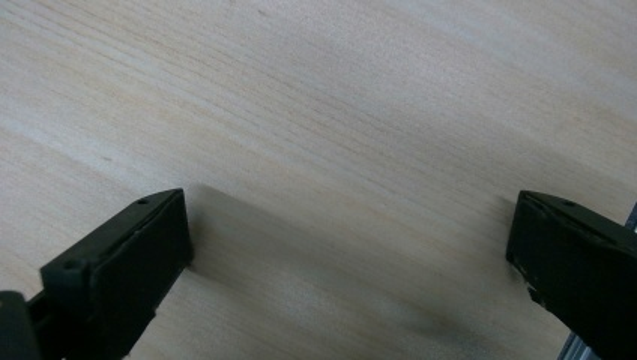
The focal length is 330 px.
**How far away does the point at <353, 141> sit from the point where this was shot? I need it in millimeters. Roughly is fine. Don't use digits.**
ninety-four millimetres

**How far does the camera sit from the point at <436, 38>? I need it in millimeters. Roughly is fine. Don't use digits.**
ninety-three millimetres

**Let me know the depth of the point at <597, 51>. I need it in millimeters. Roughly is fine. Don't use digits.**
ninety-four millimetres

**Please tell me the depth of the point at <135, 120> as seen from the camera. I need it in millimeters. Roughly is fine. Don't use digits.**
ninety-five millimetres

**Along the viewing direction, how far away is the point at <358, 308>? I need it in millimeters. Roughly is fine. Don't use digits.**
ninety-eight millimetres

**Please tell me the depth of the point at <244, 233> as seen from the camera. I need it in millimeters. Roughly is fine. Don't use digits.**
ninety-six millimetres

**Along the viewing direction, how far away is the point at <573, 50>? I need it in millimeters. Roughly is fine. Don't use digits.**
ninety-four millimetres

